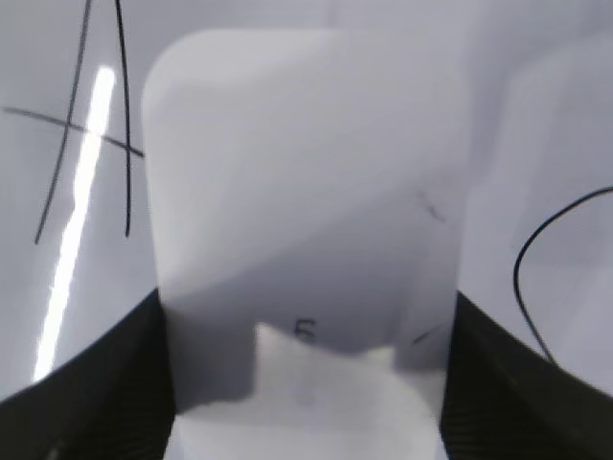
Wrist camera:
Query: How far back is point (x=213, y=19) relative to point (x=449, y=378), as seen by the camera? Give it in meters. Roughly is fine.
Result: 0.12
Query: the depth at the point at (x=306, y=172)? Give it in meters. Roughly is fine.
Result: 0.09
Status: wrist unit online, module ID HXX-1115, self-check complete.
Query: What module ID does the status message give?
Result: The module ID is HXX-1115.
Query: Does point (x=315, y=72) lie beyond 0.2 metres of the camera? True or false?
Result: False
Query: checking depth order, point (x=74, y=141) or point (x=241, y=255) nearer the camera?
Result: point (x=241, y=255)
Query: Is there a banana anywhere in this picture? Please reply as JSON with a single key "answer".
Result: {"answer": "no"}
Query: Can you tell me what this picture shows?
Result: A blurry close-up shows a pale, rounded block-like object between two dark gripper fingers, above a light surface with thin dark curved lines and a bright streak.
